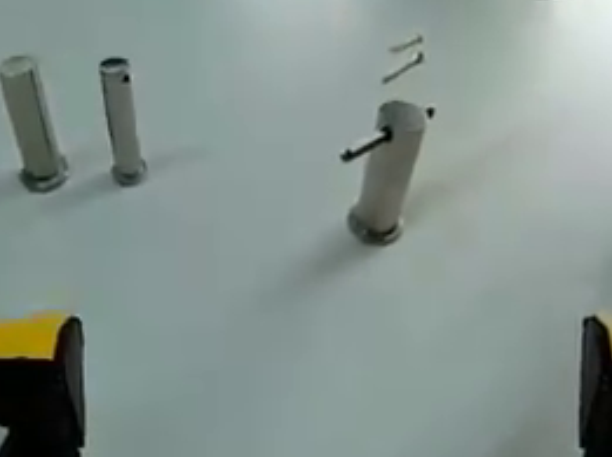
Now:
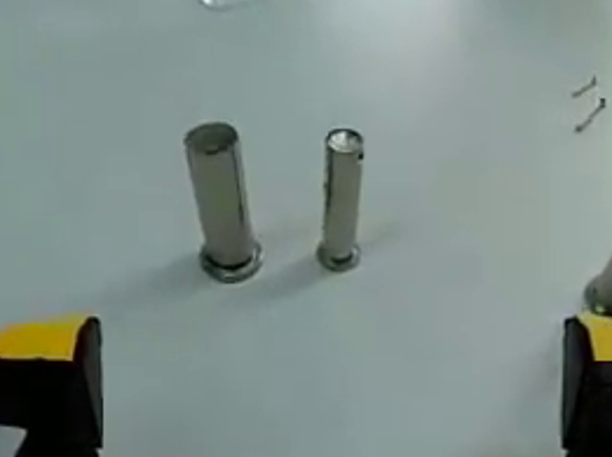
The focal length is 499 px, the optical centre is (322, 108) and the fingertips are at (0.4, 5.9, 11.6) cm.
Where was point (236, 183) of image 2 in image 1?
[38, 105]
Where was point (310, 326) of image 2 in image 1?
[96, 230]
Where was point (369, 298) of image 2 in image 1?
[152, 208]
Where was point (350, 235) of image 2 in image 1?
[135, 152]
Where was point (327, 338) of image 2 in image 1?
[107, 239]
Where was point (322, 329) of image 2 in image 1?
[105, 232]
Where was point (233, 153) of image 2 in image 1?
[33, 79]
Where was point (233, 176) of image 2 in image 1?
[34, 99]
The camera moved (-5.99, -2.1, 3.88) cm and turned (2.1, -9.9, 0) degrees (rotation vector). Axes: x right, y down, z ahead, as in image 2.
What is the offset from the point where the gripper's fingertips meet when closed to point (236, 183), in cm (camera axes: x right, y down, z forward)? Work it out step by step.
Match in image 1: (38, 105)
Lens distortion: too large to triangulate
Estimated depth ≈ 17.4 cm
Right of the camera = (x − centre x) × depth / focal length = (236 − 322) × 17.4 / 499 = -3.0 cm
Down from the camera = (y − centre y) × depth / focal length = (183 − 108) × 17.4 / 499 = 2.6 cm
From the fingertips = (right, down, depth) − fingertips = (-3.0, 2.6, 17.4) − (0.4, 5.9, 11.6) = (-3.4, -3.3, 5.8) cm
Would the fingertips close on that exact spot? no
